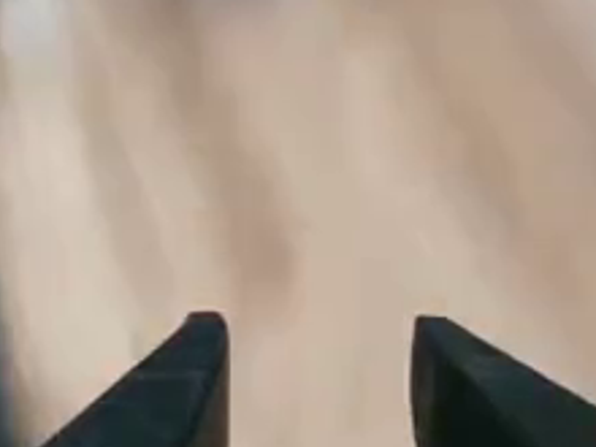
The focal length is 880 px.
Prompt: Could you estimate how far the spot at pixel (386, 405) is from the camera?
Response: Estimated at 40.5 cm.

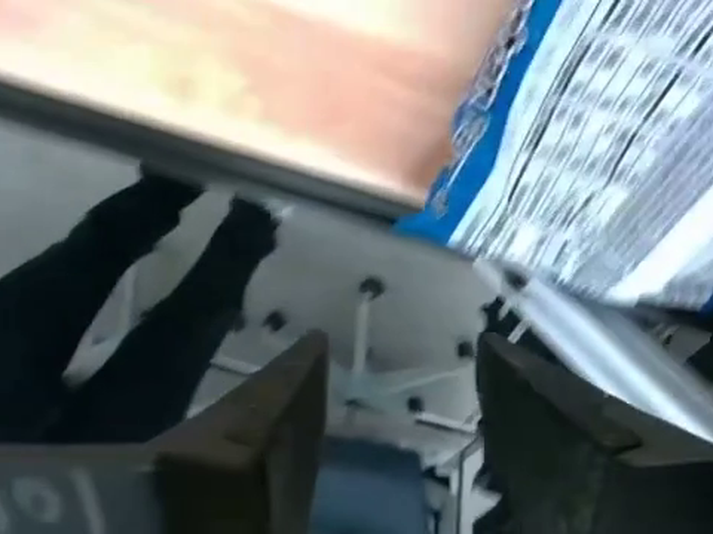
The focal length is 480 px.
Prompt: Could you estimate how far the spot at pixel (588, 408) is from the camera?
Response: Estimated at 6.9 cm.

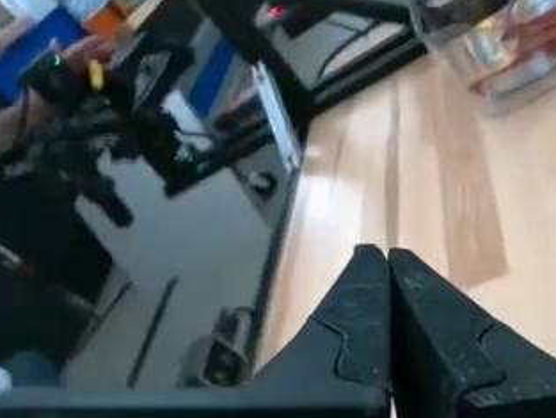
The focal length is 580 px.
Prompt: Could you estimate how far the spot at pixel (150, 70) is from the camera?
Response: Estimated at 92.3 cm.

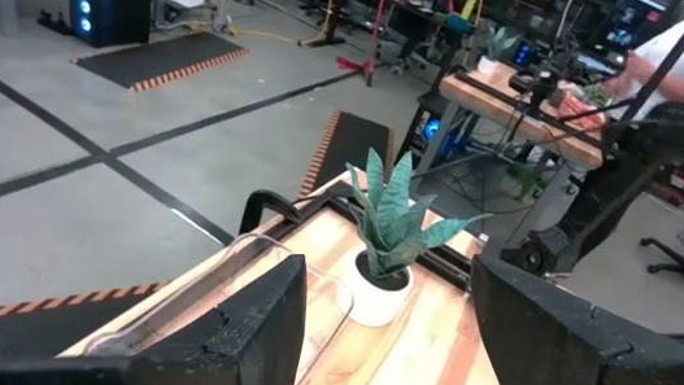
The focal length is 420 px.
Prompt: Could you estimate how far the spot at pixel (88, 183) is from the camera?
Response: Estimated at 199.6 cm.

